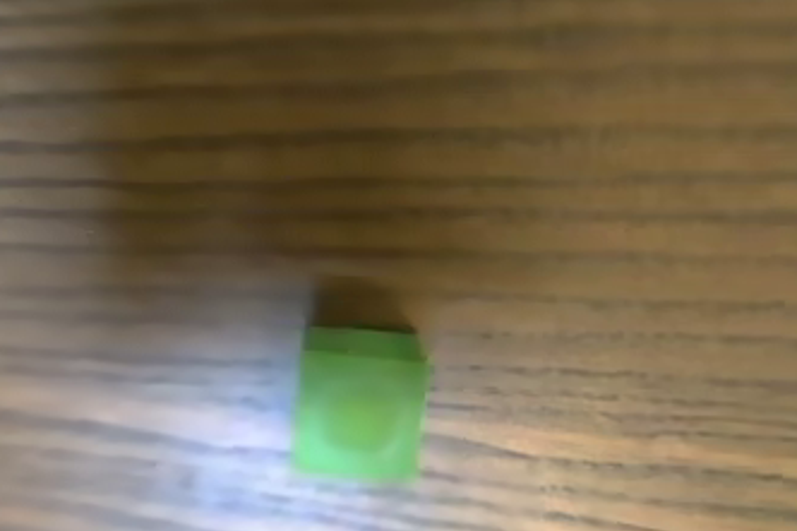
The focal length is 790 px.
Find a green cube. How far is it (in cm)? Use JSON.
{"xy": [366, 371], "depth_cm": 16.5}
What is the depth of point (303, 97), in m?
0.176
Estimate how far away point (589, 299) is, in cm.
18.3
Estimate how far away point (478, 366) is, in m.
0.188
